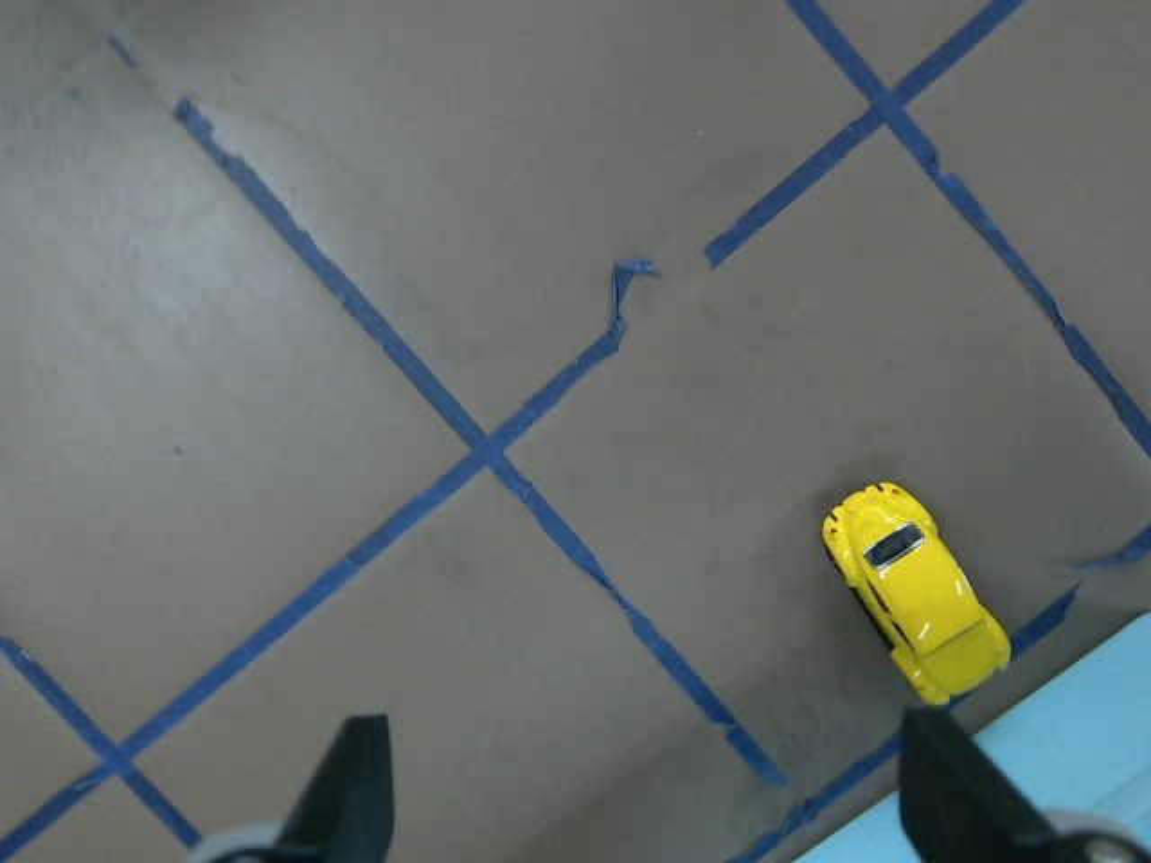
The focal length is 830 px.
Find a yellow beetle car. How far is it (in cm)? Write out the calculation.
Pixel: (889, 552)
Endpoints: (852, 495), (973, 686)
Size in the image = sqrt((973 - 852)**2 + (686 - 495)**2) = 226 px
Physical size ~ 10.3 cm
Depth = focal length * physical size / size in the image = 830 * 10.3 / 226 = 37.8 cm
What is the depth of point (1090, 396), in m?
0.386
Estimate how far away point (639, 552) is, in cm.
39.6
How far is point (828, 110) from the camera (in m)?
0.372
